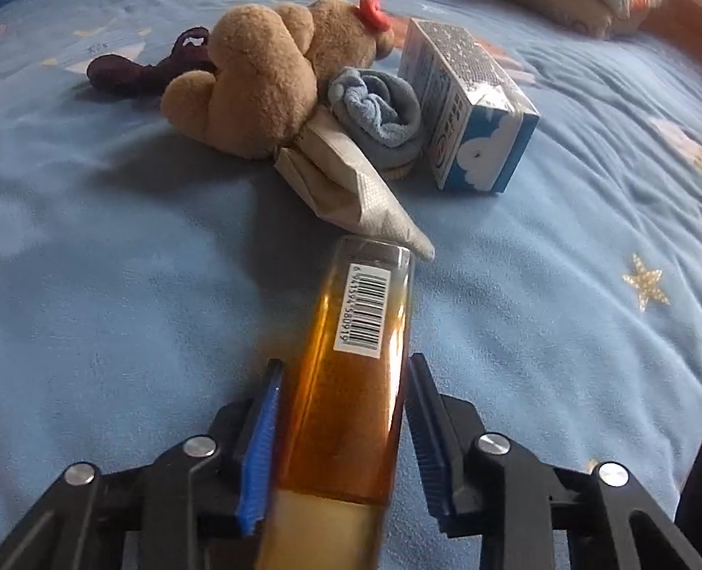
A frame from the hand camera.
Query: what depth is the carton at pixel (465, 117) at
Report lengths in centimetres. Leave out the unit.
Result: 15.9
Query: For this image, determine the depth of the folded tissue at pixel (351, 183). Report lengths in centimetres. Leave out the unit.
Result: 14.1
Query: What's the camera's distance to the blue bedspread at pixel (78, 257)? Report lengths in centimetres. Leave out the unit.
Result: 14.4
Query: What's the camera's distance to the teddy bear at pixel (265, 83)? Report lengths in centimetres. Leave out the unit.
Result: 14.9
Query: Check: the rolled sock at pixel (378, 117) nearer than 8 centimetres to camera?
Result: no
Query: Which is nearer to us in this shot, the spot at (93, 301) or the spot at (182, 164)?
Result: spot at (93, 301)
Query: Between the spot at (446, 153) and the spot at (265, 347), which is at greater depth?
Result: spot at (446, 153)
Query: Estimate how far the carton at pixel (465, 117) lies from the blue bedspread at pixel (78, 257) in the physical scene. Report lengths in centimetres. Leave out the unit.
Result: 17.4
